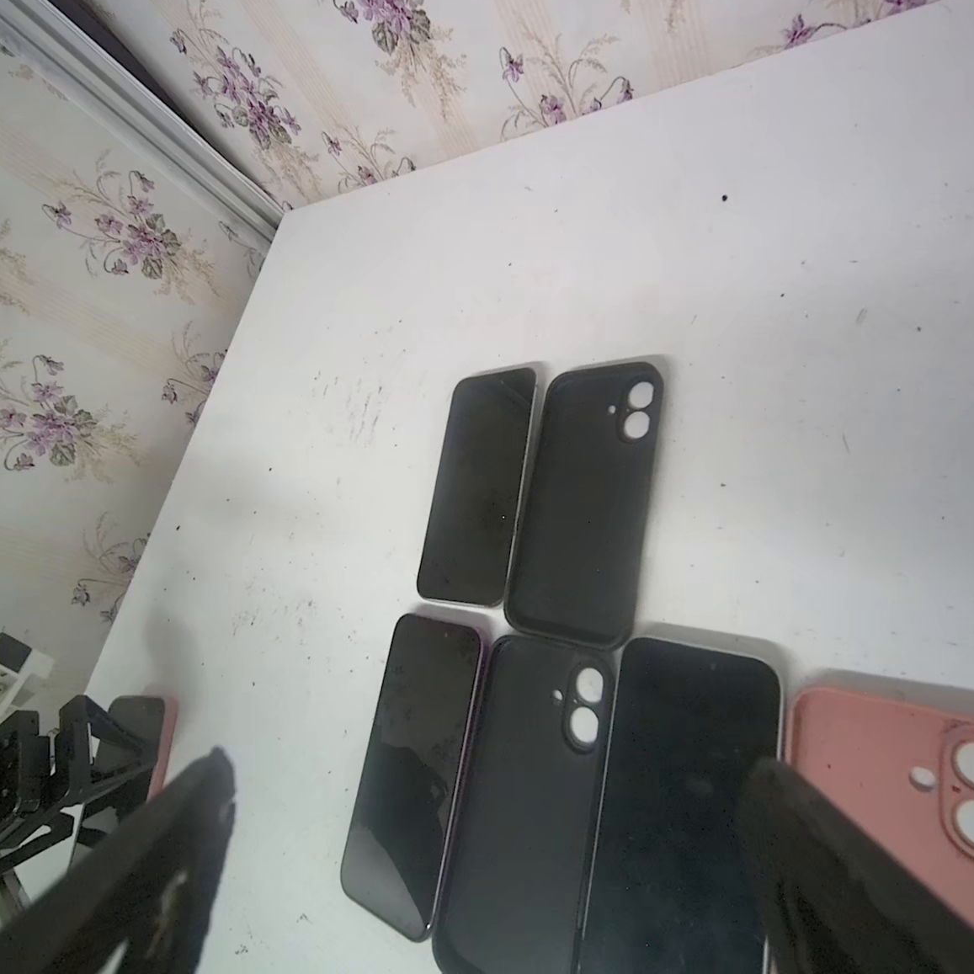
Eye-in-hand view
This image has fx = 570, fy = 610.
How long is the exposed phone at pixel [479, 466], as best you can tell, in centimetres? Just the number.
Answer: 14.6
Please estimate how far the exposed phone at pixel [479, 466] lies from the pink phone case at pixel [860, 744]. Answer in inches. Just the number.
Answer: 9.2
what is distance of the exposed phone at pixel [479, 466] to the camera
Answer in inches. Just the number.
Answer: 14.6
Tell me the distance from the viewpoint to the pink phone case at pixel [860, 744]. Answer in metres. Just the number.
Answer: 0.218
